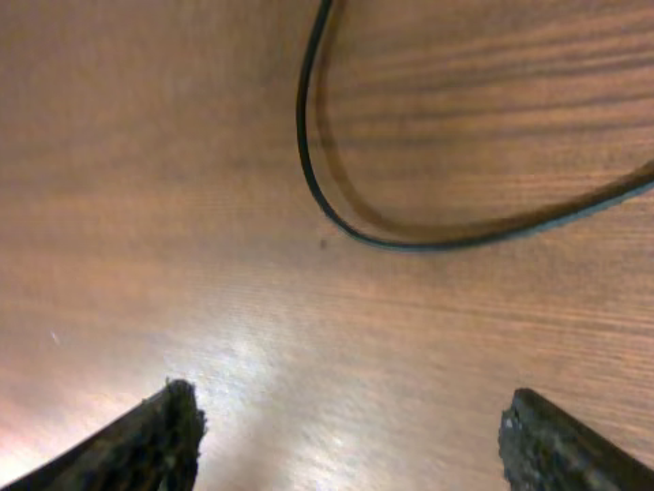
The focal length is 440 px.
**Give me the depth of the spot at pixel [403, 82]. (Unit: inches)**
7.3 in

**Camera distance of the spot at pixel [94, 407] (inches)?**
14.6 in

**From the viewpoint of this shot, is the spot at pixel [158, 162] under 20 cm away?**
No

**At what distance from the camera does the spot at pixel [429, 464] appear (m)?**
0.197 m

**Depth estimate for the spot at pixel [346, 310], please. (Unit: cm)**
21.5 cm

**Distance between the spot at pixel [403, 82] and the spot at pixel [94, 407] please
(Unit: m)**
0.352 m

